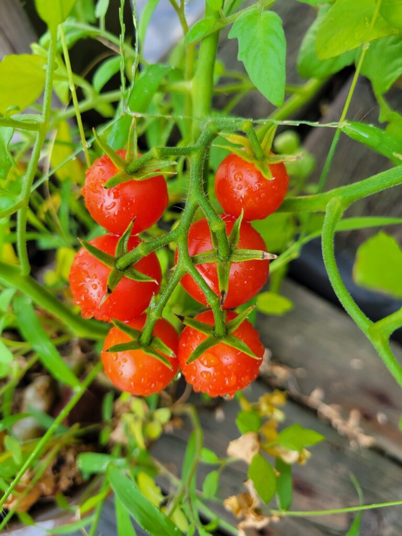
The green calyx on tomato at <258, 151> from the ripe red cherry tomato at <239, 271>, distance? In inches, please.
1.4 inches

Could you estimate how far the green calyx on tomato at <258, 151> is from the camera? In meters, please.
0.167 meters

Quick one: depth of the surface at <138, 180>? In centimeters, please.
17.1 centimeters

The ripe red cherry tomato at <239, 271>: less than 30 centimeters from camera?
Yes

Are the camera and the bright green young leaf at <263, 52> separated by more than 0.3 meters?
No

